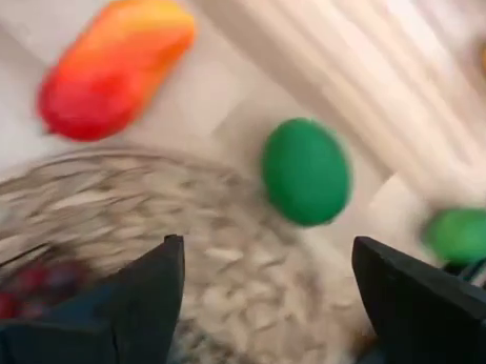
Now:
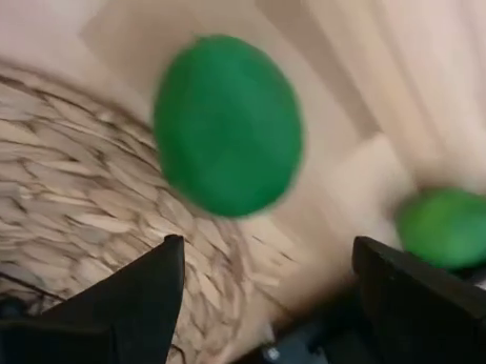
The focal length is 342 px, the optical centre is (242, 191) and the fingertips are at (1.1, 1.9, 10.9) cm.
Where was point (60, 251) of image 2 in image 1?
[192, 282]
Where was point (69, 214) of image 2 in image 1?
[202, 249]
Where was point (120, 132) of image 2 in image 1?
[235, 186]
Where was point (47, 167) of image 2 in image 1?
[192, 214]
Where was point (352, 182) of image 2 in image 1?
[383, 211]
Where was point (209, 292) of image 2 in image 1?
[298, 314]
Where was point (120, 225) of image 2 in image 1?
[233, 255]
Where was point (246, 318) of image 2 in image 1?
[330, 342]
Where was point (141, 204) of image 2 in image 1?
[248, 237]
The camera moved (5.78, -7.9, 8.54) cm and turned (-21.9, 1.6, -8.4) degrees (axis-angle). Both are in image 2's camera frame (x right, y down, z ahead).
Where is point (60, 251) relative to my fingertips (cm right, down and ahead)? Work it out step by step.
Same point in image 1: (192, 282)
Lens distortion: small
With the camera's turn undone = (192, 282) rotated by (21.9, -1.6, 8.4) degrees = (180, 141)
Disparity in x = 180 - 60 = 120 px
Pixels from centre = 180 - 242 = -62 px
Depth = (focal length * move right - pixels from centre * move ahead) / disparity = (342 * 5.78 - (-62) * 8.54) / 120 = (1976.76 - (-529.48)) / 120 = 2506.24 / 120 = 20.9 cm
Right of the camera = (x - centre x) * depth / focal length = (60 - 242) * 20.9 / 342 = -11.1 cm
Down from the camera = (y - centre y) * depth / focal length = (251 - 191) * 20.9 / 342 = 3.7 cm
From the fingertips = (right, down, depth) - fingertips = (-11.1, 3.7, 20.9) - (1.1, 1.9, 10.9) = (-12.2, 1.8, 10.0) cm
Would the fingertips close on that exact spot? no
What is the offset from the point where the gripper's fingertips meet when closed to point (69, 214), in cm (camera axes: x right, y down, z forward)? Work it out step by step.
Same point in image 1: (202, 249)
Lens distortion: small
With the camera's turn undone = (202, 249) rotated by (21.9, -1.6, 8.4) degrees = (193, 110)
Disparity in x = 193 - 69 = 124 px
Pixels from centre = 193 - 242 = -49 px
Depth = (focal length * move right - pixels from centre * move ahead) / disparity = (342 * 5.78 - (-49) * 8.54) / 124 = (1976.76 - (-418.46)) / 124 = 2395.22 / 124 = 19.3 cm
Right of the camera = (x - centre x) * depth / focal length = (69 - 242) * 19.3 / 342 = -9.8 cm
Down from the camera = (y - centre y) * depth / focal length = (214 - 191) * 19.3 / 342 = 1.3 cm
From the fingertips = (right, down, depth) - fingertips = (-9.8, 1.3, 19.3) - (1.1, 1.9, 10.9) = (-10.9, -0.6, 8.4) cm
Would the fingertips close on that exact spot? no
